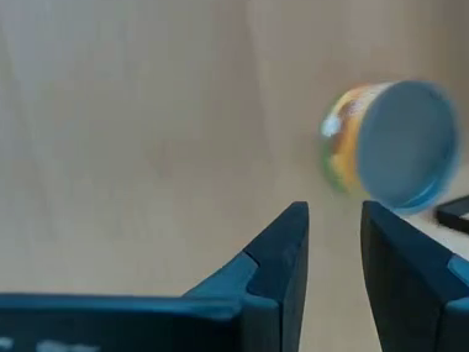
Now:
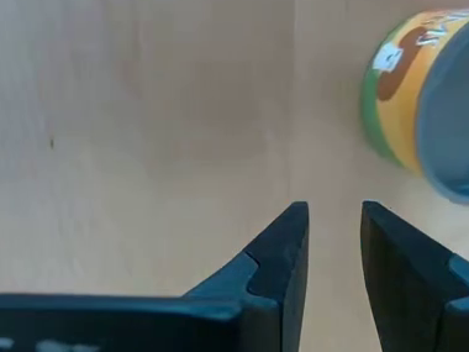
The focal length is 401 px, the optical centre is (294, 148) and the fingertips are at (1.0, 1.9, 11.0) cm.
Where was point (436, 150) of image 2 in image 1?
[376, 181]
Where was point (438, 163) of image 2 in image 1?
[379, 189]
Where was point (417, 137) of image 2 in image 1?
[360, 174]
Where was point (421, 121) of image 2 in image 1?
[359, 165]
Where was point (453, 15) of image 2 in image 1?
[371, 92]
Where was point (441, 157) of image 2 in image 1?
[380, 185]
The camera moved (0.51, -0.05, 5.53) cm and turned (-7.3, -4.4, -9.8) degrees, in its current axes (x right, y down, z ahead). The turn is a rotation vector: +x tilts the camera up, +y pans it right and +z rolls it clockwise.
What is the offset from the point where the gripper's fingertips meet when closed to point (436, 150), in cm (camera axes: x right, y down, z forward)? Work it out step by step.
Same point in image 1: (376, 181)
Lens distortion: small
With the camera's turn undone = (376, 181) rotated by (7.3, 4.4, 9.8) degrees = (406, 147)
Parallax in x = 406 − 436 = -30 px
Pixels from centre = 406 − 294 = 112 px
Depth = (focal length × move right − pixels from centre × move ahead) ÷ parallax = (401 × 0.51 − 112 × 5.53) ÷ (-30) = (204.51 − 619.36) ÷ (-30) = -414.85 ÷ (-30) = 13.8 cm
Right of the camera = (x − centre x) × depth ÷ focal length = (436 − 294) × 13.8 ÷ 401 = 4.9 cm
Down from the camera = (y − centre y) × depth ÷ focal length = (150 − 148) × 13.8 ÷ 401 = 0.1 cm
From the fingertips = (right, down, depth) − fingertips = (4.9, 0.1, 13.8) − (1.0, 1.9, 11.0) = (3.9, -1.8, 2.8) cm
Between the fingers? no
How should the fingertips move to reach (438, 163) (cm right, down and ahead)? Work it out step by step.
Same point in image 1: (379, 189)
Lens distortion: small
With the camera's turn undone = (379, 189) rotated by (7.3, 4.4, 9.8) degrees = (407, 155)
Parallax in x = 407 − 438 = -31 px
Pixels from centre = 407 − 294 = 113 px
Depth = (focal length × move right − pixels from centre × move ahead) ÷ parallax = (401 × 0.51 − 113 × 5.53) ÷ (-31) = (204.51 − 624.89) ÷ (-31) = -420.38 ÷ (-31) = 13.6 cm
Right of the camera = (x − centre x) × depth ÷ focal length = (438 − 294) × 13.6 ÷ 401 = 4.9 cm
Down from the camera = (y − centre y) × depth ÷ focal length = (163 − 148) × 13.6 ÷ 401 = 0.5 cm
From the fingertips = (right, down, depth) − fingertips = (4.9, 0.5, 13.6) − (1.0, 1.9, 11.0) = (3.9, -1.4, 2.6) cm
Between the fingers? no
